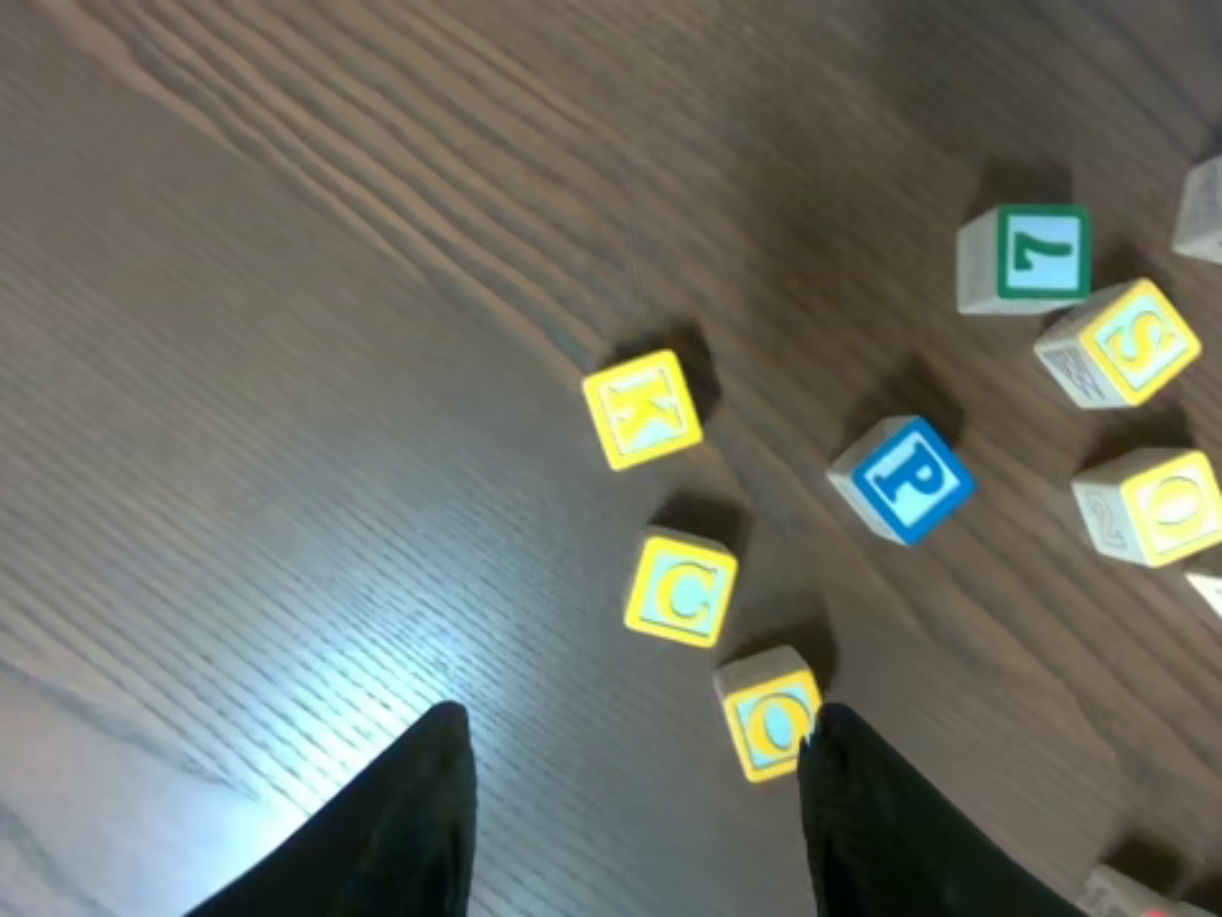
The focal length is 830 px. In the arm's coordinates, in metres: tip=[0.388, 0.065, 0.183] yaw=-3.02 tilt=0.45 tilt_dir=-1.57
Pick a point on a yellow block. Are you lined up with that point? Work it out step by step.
Yellow block: at (640, 403)
Where the gripper would land: (597, 548)
Error right in the image ≈ 0.013 m
Error up in the image ≈ 0.049 m
Image right, in the arm's axes = (cos(yaw), sin(yaw)) = (cos(-3.02), sin(-3.02)) = (-0.993, -0.121)
Image up, in the arm's axes = (-sin(yaw), cos(yaw)) = (0.121, -0.993)
Move = error right × image right + error up × image up = 0.013 × (-0.993, -0.121) + 0.049 × (0.121, -0.993) = (-0.007, -0.050) m
Target = tip + move = (0.388, 0.065) + (-0.007, -0.050) = (0.381, 0.015) m
Distance to move = √((-0.007)² + (-0.050)²) = 0.050 m
Lined up (within 0.02 m)? 0.050 ≥ 0.02, so no
